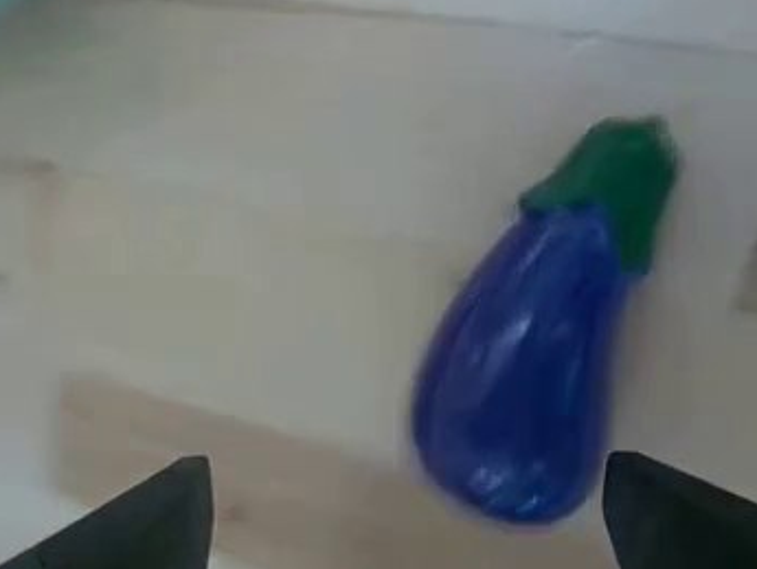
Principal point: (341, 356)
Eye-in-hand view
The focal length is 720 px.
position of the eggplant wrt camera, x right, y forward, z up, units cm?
(3.1, 11.8, -0.1)
